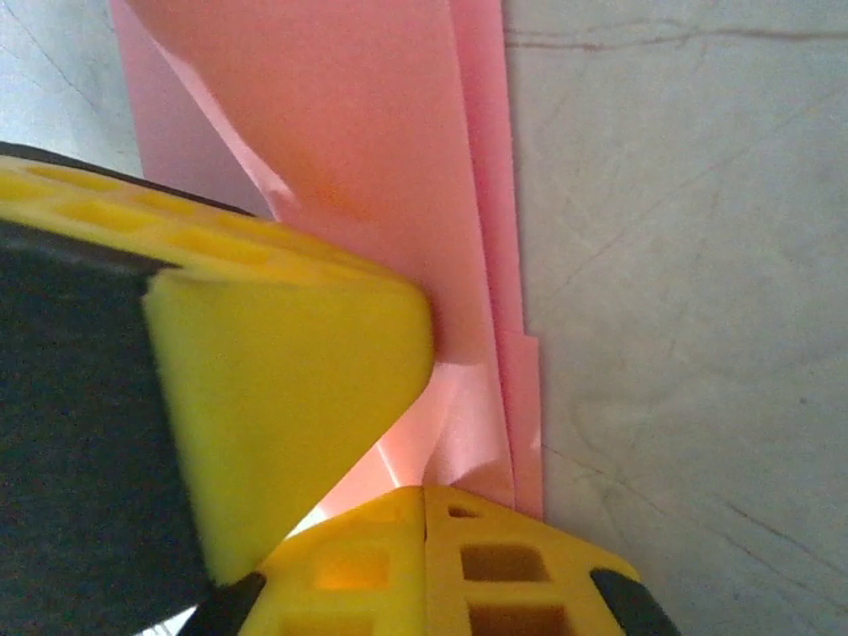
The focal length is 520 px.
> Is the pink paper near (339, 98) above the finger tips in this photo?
yes
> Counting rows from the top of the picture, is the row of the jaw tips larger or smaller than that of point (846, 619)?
smaller
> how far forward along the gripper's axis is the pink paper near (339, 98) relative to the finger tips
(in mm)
17
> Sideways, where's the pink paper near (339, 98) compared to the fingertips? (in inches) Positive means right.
-0.5
